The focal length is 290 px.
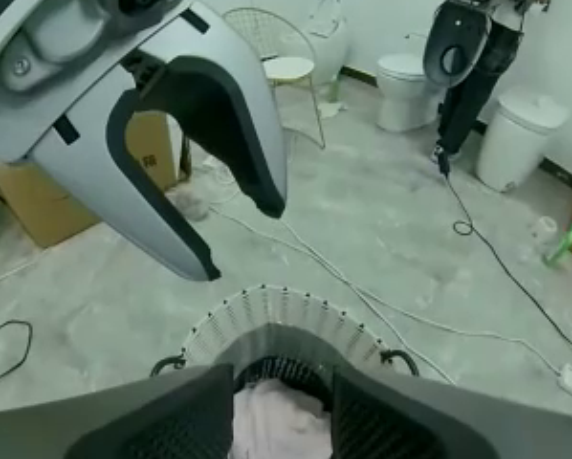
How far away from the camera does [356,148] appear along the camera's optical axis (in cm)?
169.3

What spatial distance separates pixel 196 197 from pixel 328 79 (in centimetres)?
182.3

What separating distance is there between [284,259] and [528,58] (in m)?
2.075

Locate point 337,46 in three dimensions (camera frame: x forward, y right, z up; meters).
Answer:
(2.246, 0.457, 1.593)

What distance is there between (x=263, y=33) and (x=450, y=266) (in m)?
2.749

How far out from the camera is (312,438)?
1.844 feet

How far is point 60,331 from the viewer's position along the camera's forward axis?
0.838 meters

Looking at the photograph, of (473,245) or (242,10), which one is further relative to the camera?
(242,10)

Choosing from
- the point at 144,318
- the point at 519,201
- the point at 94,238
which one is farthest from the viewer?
the point at 519,201

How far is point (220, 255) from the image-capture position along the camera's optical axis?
1.110m

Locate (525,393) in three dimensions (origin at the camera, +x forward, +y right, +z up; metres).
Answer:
(0.737, 0.807, -0.553)

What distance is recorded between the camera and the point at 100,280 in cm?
99.8

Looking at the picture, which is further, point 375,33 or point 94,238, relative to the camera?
point 375,33

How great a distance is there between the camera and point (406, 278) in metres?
1.061

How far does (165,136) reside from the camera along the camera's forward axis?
1166 mm

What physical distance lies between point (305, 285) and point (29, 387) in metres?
1.028

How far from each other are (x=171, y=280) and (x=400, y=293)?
0.851 meters

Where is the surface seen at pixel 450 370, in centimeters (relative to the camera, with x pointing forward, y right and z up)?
(81.3, 53.3, -45.6)

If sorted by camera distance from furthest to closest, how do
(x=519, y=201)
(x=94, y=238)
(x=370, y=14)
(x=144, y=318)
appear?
(x=370, y=14)
(x=519, y=201)
(x=94, y=238)
(x=144, y=318)

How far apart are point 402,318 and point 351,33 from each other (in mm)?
2555

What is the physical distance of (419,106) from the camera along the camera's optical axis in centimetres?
181.0

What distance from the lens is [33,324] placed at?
0.838 m

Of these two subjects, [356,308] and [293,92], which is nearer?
[356,308]
